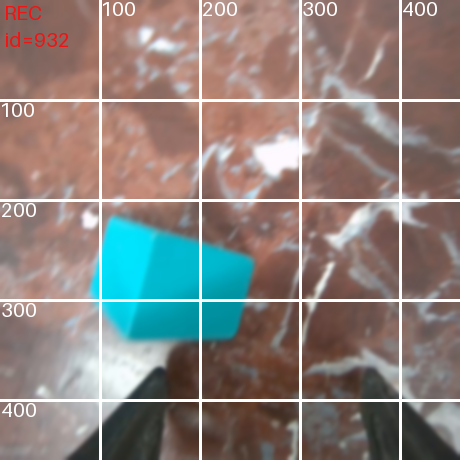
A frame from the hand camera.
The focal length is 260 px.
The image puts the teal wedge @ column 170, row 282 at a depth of 77 millimetres.
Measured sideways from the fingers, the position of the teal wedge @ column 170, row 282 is 26 millimetres to the left.
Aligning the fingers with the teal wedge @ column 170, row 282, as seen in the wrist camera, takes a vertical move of 40 millimetres up.
